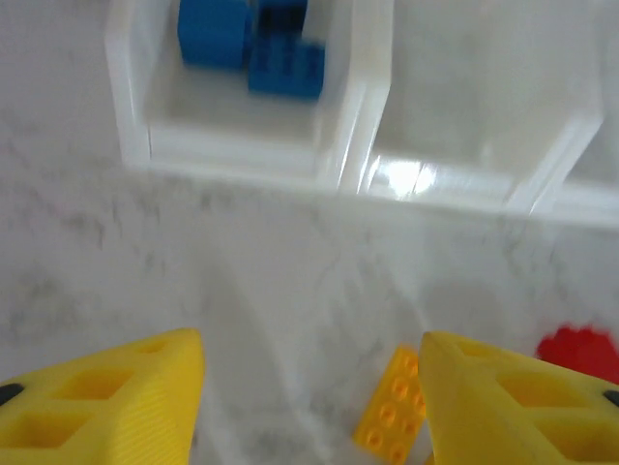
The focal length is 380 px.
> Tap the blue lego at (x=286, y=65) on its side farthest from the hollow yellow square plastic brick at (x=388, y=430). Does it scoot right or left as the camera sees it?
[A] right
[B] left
A
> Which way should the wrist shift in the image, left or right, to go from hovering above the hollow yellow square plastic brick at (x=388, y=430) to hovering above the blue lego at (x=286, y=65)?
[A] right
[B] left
B
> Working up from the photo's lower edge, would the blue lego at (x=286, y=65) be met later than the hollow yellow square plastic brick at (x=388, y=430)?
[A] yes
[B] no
A
